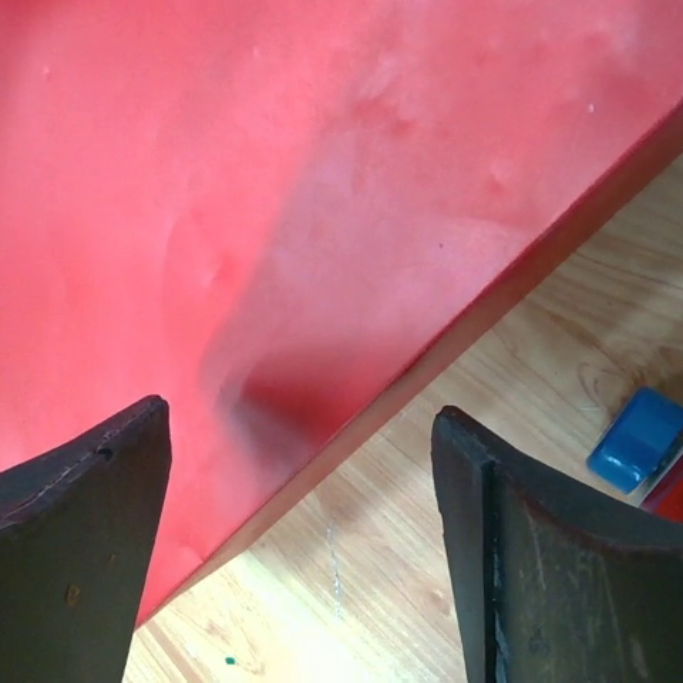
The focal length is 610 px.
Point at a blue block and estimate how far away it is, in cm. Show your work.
Position in the image: (638, 444)
Edges: (611, 482), (668, 399)
Apparent size = sqrt((668 - 611)^2 + (482 - 399)^2) = 101 px
True size ≈ 2.5 cm
Depth = focal length * true size / apparent size = 610 * 2.5 / 101 = 15.1 cm
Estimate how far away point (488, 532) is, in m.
0.09
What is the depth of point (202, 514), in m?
0.17
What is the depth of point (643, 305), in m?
0.17
